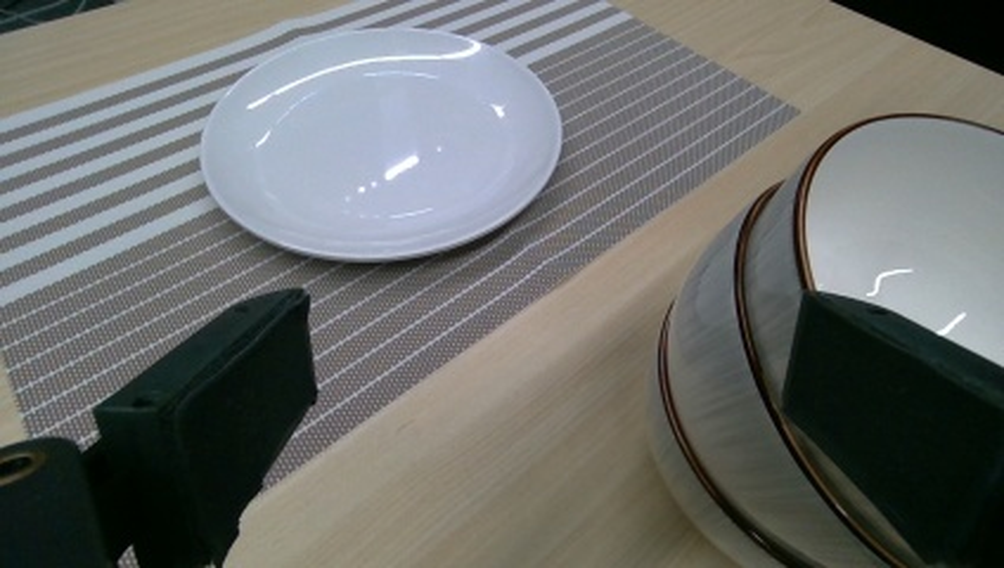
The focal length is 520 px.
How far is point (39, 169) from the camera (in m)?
0.289
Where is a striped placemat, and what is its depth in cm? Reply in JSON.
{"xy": [126, 261], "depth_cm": 25.4}
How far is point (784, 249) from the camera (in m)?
0.117
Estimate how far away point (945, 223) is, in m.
0.137
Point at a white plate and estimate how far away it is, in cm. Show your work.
Position in the image: (382, 140)
Endpoints: (202, 144), (560, 144)
Apparent size = 560 - 202 = 358 px
True size ≈ 19.8 cm
Distance from the camera = focal length · true size / apparent size = 520 · 19.8 / 358 = 28.8 cm
